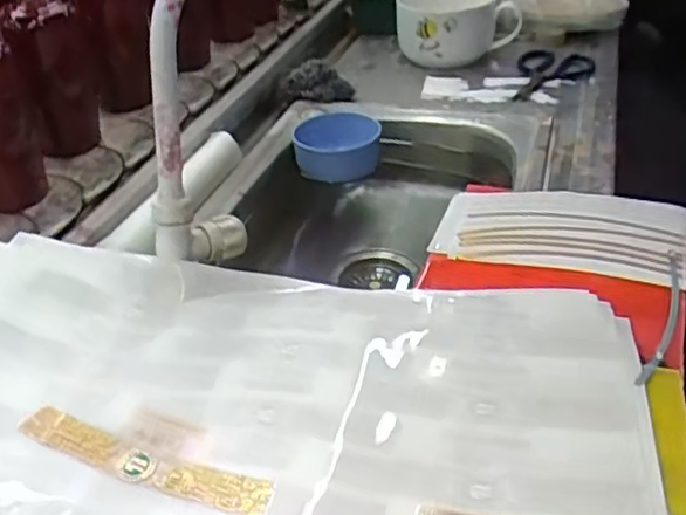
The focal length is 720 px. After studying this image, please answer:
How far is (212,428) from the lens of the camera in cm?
49.6

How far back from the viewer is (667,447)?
46.4 cm

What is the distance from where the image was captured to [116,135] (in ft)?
2.829

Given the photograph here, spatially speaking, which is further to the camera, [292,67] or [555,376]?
[292,67]

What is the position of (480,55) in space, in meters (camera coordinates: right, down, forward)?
(0.230, -0.337, 1.198)

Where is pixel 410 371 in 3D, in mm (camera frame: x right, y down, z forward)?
(50, 85, 536)

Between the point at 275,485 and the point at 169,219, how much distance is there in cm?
24.7

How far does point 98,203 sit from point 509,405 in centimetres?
47.6

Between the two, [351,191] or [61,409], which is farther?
[351,191]

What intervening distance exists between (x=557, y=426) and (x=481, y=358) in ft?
0.259

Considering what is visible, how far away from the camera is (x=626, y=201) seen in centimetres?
71.8

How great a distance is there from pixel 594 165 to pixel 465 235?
0.236m

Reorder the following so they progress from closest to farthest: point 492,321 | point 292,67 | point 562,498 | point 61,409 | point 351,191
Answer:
point 562,498
point 61,409
point 492,321
point 351,191
point 292,67

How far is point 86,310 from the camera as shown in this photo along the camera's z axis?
0.595 meters

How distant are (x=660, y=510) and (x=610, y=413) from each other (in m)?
0.081

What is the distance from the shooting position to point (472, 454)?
1.532 feet

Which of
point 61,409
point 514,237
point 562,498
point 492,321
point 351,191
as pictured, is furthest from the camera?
point 351,191

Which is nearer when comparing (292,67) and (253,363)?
(253,363)

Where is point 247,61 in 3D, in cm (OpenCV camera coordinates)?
(-14.0, -28.7, 105.1)

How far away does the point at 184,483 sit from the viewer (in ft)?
1.524

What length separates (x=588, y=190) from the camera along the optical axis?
2.534 feet

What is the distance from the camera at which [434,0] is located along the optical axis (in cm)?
113.4

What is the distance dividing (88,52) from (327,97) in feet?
1.002
